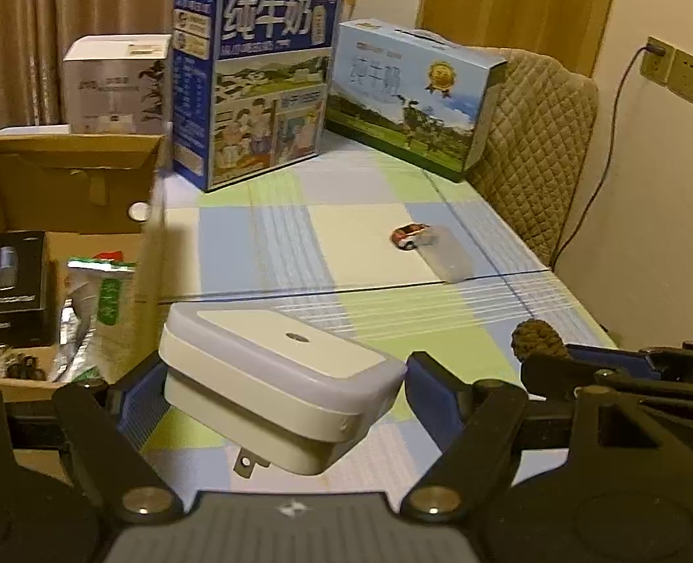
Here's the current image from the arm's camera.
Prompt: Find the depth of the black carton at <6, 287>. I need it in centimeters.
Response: 37.6

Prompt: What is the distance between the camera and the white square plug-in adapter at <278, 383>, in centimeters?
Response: 10.9

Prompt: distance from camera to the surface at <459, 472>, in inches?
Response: 2.8

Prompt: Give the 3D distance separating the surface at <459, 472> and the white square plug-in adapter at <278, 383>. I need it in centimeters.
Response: 5.1

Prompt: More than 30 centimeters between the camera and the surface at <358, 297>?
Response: yes

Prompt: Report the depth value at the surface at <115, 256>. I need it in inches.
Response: 18.1

